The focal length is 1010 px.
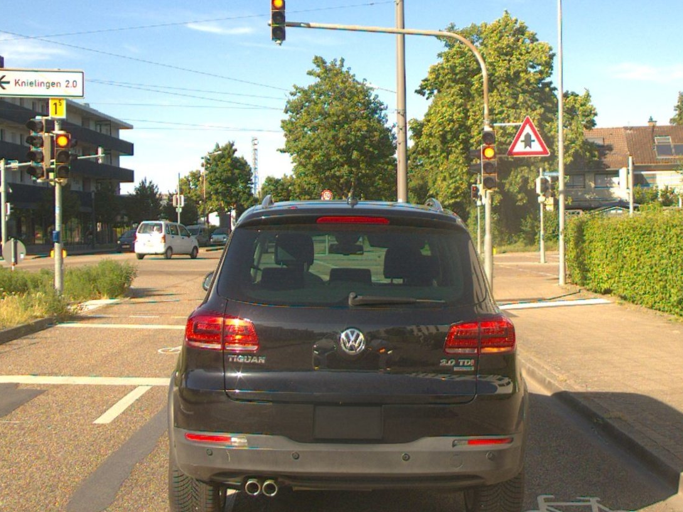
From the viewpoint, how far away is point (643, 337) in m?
13.0

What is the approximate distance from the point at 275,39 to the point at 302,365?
15.2 meters

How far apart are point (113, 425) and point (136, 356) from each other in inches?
163

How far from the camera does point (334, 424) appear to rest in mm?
4714

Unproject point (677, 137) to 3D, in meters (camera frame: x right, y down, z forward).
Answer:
(24.80, -8.35, 74.03)

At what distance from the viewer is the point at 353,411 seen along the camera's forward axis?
14.7 ft

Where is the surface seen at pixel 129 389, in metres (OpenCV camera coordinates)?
(-2.01, 1.20, 9.72)

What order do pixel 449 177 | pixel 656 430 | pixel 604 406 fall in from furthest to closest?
1. pixel 449 177
2. pixel 604 406
3. pixel 656 430

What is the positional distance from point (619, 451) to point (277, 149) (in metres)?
63.6

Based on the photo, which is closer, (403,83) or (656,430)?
(656,430)

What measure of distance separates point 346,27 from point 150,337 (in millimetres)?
7989

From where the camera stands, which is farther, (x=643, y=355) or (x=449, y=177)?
(x=449, y=177)

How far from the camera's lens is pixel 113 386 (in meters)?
9.91

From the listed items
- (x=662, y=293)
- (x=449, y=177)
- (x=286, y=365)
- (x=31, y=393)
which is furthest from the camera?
(x=449, y=177)

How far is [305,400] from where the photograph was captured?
4695 mm

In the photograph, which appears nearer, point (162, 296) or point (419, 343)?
point (419, 343)

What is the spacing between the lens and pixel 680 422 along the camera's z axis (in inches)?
297

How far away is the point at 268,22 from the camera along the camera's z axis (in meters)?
19.1

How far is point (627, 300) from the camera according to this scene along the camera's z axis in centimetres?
1839

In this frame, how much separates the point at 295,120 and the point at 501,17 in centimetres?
2127

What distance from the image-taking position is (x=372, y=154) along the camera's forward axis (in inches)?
2780

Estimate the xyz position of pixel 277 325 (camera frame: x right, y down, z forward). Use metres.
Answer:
(-0.30, 0.31, 4.84)

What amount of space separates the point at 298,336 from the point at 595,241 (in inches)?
667
